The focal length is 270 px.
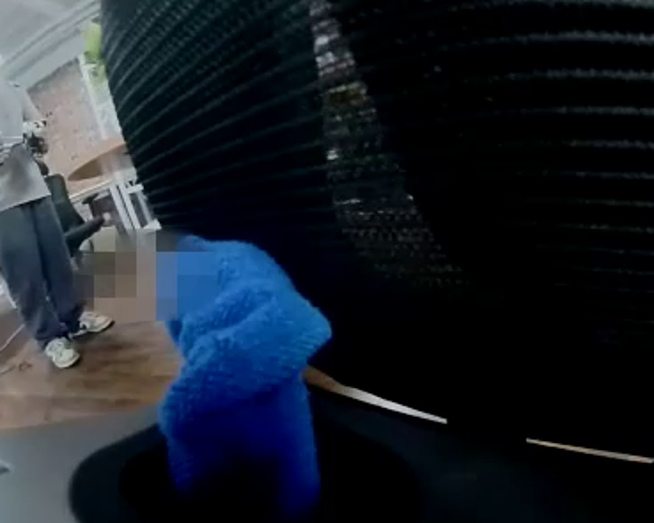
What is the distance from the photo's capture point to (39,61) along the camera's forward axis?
1524mm

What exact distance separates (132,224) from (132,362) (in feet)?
6.082

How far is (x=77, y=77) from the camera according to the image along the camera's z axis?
181.8 centimetres

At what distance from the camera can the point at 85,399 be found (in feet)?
2.232

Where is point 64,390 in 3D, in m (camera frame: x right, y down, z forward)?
(-1.041, 0.559, 0.701)

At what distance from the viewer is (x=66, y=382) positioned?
0.745m

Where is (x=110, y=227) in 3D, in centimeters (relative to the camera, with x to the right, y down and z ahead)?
(-205.0, -33.9, 202.7)

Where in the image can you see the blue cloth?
(233,341)

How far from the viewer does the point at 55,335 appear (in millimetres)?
921

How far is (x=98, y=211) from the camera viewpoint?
1.829m

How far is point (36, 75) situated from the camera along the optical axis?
5.259ft

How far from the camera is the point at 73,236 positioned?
4.294ft

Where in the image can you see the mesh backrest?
[482,77]
